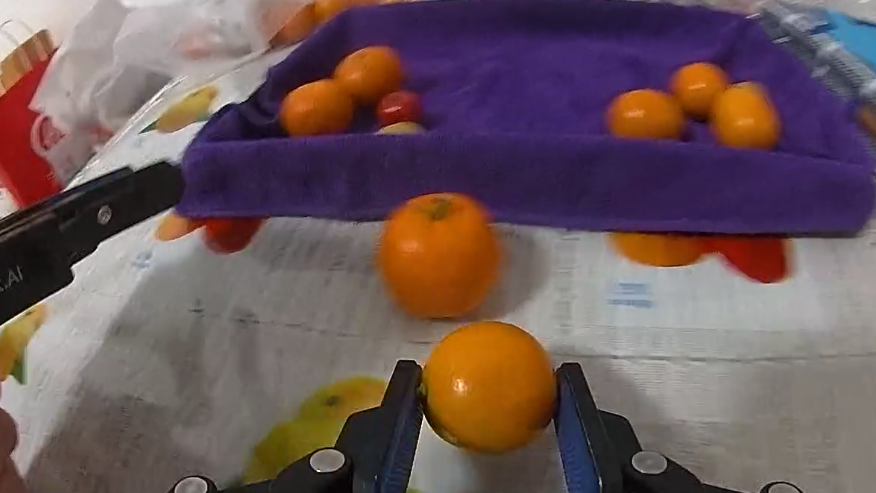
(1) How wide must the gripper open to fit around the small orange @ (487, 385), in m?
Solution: ~0.03 meters.
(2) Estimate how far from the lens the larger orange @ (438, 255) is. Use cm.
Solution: ~14 centimeters.
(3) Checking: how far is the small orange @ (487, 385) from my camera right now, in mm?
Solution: ~102 millimeters.
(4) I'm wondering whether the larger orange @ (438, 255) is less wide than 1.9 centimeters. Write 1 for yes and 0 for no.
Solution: 0
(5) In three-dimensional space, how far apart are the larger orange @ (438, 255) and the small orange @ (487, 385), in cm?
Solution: ~5 centimeters.
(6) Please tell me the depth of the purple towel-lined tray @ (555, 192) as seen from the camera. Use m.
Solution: ~0.18 meters.
